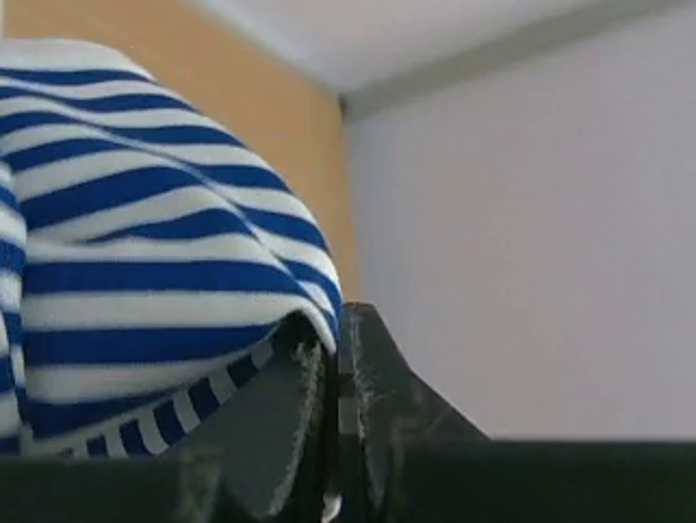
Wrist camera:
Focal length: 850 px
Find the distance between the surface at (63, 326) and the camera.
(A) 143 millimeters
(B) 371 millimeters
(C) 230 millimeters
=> (A) 143 millimeters
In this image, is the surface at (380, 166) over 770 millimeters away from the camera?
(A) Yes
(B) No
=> (A) Yes
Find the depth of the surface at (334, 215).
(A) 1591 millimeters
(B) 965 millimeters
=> (B) 965 millimeters
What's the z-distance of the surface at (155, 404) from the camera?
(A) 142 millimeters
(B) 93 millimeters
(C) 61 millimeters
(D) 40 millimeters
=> (A) 142 millimeters
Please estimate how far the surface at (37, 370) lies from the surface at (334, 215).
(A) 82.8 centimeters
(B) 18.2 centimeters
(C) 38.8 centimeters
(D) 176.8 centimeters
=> (A) 82.8 centimeters
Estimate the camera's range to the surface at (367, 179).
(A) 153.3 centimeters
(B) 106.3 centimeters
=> (B) 106.3 centimeters
